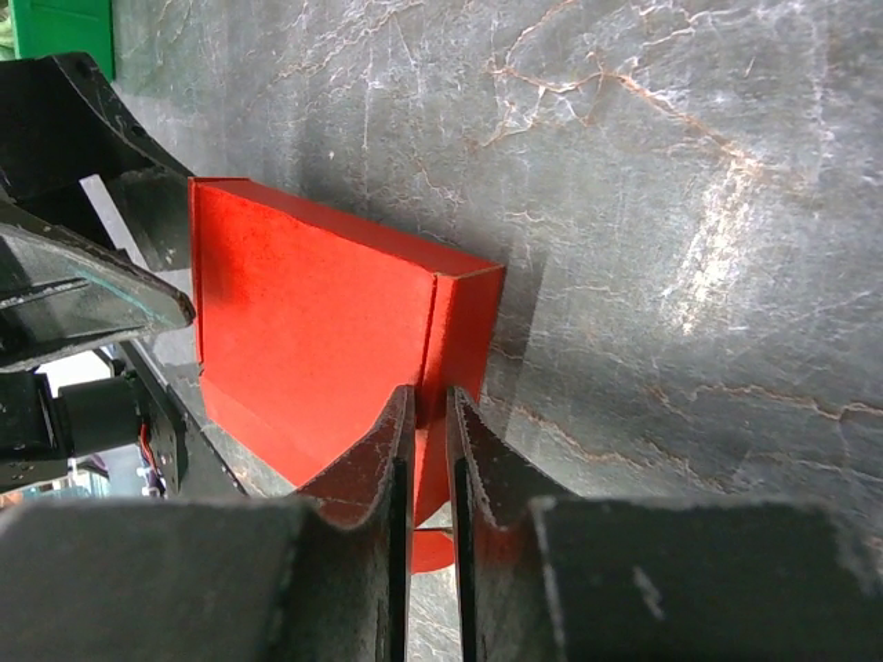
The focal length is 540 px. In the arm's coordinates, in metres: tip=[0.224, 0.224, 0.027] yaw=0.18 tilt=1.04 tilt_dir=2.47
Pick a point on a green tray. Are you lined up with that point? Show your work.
Green tray: pixel (50, 26)
Where the gripper would land, going straight down: (430, 397)
Error right in the image ≈ -0.381 m
Error up in the image ≈ 0.191 m
Image right, in the arm's axes = (cos(yaw), sin(yaw)) = (cos(0.18), sin(0.18)) = (0.984, 0.179)
Image up, in the arm's axes = (-sin(yaw), cos(yaw)) = (-0.179, 0.984)
Move = error right × image right + error up × image up = -0.381 × (0.984, 0.179) + 0.191 × (-0.179, 0.984) = (-0.409, 0.120) m
Goal = tip + move = (0.224, 0.224) + (-0.409, 0.120) = (-0.185, 0.344) m
Distance to move = √((-0.409)² + 0.120²) = 0.426 m
Lined up (within 0.02 m)? 0.426 ≥ 0.02, so no
